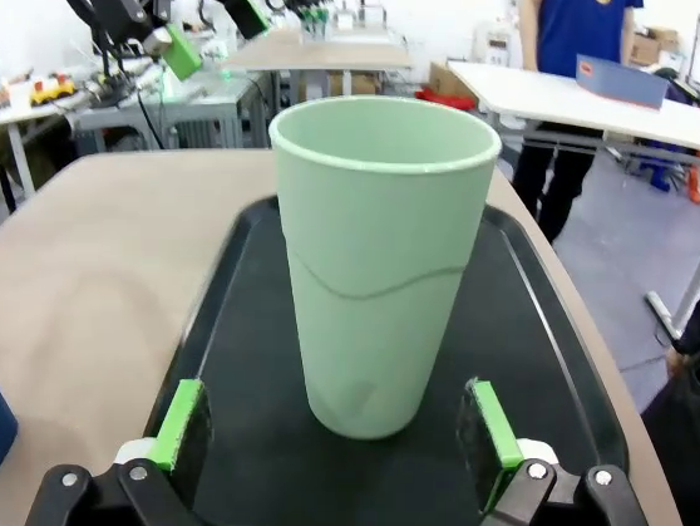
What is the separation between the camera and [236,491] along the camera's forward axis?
201mm

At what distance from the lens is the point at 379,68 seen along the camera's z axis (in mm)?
1273

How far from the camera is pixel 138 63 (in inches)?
72.07

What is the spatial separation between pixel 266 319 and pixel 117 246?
0.187 meters

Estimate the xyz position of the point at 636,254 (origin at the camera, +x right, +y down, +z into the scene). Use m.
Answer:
(1.531, -0.045, 2.079)

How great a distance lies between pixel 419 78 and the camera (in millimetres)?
4395

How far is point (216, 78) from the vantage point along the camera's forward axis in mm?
1649

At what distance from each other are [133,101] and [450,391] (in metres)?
1.521

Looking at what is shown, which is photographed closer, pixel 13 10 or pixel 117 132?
pixel 117 132

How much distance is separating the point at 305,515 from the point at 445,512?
0.068 metres

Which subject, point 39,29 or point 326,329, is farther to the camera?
point 39,29

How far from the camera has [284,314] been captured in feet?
1.031

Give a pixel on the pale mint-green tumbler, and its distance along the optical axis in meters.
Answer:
(385,264), 0.153 meters

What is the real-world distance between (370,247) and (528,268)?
258mm

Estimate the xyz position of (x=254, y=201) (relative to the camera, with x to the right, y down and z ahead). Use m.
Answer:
(-0.101, -0.065, 0.465)

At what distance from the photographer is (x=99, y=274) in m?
0.352

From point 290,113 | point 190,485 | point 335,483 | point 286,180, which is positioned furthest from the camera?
point 335,483

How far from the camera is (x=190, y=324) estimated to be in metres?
0.284
